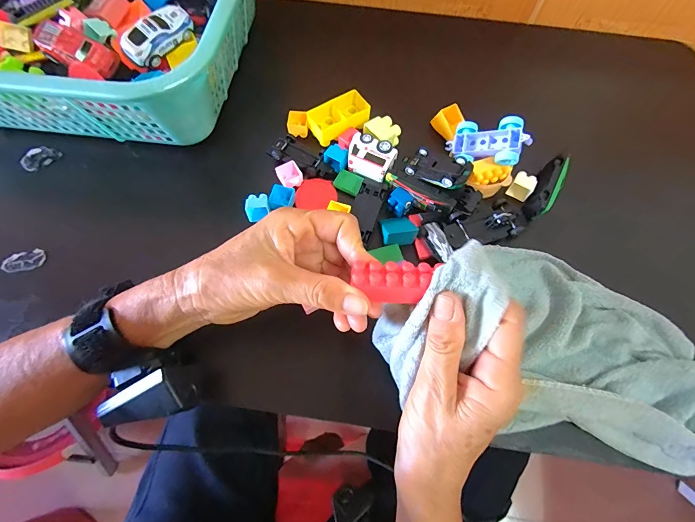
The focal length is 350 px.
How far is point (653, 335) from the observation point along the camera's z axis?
28.3cm

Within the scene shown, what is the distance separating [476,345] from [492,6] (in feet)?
1.474

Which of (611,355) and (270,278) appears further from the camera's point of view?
(611,355)

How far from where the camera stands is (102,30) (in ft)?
0.998

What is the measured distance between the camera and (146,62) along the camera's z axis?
299 millimetres

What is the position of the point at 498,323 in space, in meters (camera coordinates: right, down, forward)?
(0.085, 0.035, 0.195)

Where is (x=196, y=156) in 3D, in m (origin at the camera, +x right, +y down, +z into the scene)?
(-0.173, -0.120, 0.397)

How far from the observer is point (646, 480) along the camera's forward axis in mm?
926

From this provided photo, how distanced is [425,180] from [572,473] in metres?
1.149

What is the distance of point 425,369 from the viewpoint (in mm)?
205

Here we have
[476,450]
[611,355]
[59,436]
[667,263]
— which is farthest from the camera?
[59,436]

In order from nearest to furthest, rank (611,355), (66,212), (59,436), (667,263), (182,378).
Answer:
1. (182,378)
2. (611,355)
3. (66,212)
4. (667,263)
5. (59,436)

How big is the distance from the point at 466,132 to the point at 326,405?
0.920 feet

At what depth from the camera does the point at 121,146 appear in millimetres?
362

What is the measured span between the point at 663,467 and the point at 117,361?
1.298ft

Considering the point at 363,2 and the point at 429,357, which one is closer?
the point at 429,357

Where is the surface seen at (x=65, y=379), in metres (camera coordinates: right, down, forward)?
(-0.187, 0.079, 0.230)

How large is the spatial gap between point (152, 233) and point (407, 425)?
321 mm

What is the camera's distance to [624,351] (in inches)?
10.91

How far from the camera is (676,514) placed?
87.1 centimetres

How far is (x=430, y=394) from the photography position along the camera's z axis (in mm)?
198

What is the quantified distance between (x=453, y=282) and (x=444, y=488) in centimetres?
11.6
